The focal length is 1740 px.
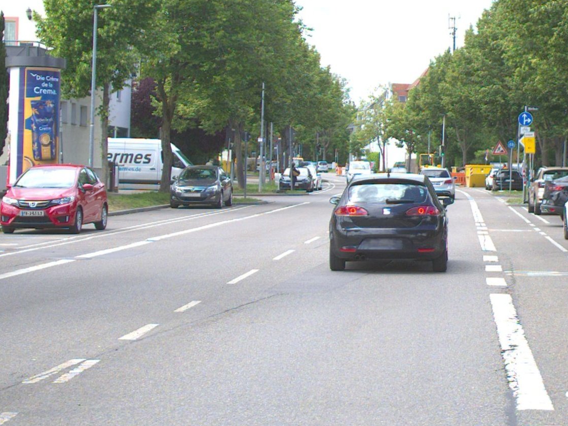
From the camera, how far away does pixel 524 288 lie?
74.2 feet

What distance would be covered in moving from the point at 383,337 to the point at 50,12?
49.0m

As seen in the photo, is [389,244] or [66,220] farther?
[66,220]

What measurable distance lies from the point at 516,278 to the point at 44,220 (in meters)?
15.8

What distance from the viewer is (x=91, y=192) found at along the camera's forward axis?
125 feet

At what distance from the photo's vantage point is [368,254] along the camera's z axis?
24.5 meters

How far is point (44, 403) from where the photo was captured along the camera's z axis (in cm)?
1145

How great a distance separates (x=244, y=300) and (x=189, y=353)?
556 centimetres

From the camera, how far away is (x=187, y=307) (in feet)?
62.8

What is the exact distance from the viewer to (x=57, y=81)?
4715 centimetres

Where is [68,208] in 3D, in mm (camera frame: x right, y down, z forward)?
(-4635, -83, 37673)

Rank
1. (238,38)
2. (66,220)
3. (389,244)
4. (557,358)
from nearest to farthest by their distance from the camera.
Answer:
(557,358)
(389,244)
(66,220)
(238,38)

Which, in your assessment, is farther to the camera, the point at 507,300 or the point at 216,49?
the point at 216,49

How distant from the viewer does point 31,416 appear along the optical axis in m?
10.9

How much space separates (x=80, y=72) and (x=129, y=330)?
38.7 meters

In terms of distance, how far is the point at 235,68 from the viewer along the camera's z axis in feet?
214

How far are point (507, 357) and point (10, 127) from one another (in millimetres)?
42747

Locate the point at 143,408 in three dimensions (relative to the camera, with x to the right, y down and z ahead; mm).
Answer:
(-913, 1259, 11339)

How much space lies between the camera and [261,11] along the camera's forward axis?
229 ft

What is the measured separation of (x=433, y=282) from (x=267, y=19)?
142ft

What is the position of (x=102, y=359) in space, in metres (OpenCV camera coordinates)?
(-1.46, 1.17, 14.07)

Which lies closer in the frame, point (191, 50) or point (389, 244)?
point (389, 244)

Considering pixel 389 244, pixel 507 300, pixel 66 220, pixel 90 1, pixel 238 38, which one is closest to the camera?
pixel 507 300
